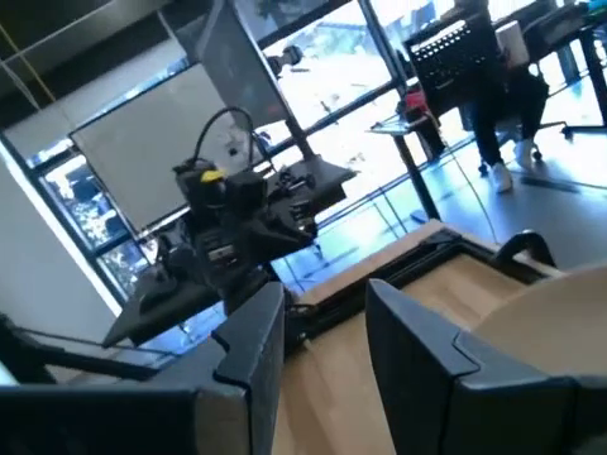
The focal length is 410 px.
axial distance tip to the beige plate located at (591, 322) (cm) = 9.8
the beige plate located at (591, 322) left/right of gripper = right
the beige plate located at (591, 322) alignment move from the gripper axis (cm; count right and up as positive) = (16.0, -7.3)
